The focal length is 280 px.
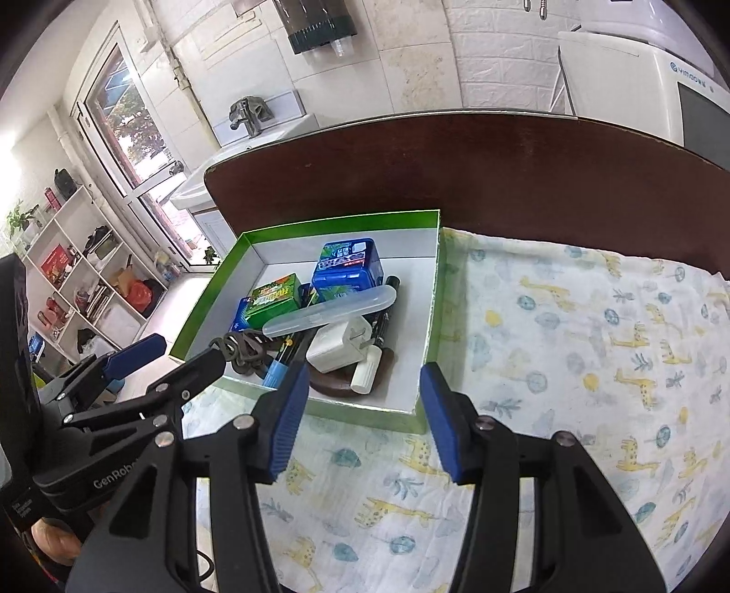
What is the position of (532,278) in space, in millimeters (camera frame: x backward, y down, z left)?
(-260, -24, -175)

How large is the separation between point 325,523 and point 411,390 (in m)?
0.140

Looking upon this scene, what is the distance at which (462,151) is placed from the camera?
21.6 centimetres

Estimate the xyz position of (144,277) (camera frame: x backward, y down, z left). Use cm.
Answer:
(-163.1, -17.6, 165.9)

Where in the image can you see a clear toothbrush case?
(329,315)

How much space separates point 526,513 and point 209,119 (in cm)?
125.7

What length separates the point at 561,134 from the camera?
0.171 m

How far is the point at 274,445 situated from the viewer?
0.230ft

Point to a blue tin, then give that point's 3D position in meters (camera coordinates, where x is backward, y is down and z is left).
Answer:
(349, 269), at (-0.251, -0.028, 0.015)

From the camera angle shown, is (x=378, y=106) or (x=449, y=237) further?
(x=378, y=106)

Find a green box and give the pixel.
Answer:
(431,292)

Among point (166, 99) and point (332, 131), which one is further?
point (166, 99)

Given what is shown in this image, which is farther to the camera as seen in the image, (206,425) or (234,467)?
(206,425)

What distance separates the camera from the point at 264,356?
265mm

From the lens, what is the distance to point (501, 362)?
0.727 feet

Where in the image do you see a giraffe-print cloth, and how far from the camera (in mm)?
(570, 347), 206 mm

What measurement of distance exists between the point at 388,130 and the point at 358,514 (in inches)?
12.98

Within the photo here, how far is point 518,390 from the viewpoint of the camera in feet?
0.662

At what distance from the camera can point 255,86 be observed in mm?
646

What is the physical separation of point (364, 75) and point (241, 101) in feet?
1.328

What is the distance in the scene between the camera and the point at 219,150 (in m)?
0.872

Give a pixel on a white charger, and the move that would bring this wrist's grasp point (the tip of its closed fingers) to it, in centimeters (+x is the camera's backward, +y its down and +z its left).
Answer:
(338,345), offset (-9.3, -0.1, 2.3)

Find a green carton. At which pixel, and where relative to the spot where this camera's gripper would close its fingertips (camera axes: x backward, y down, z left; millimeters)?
[274, 297], offset (-159, -41, 98)
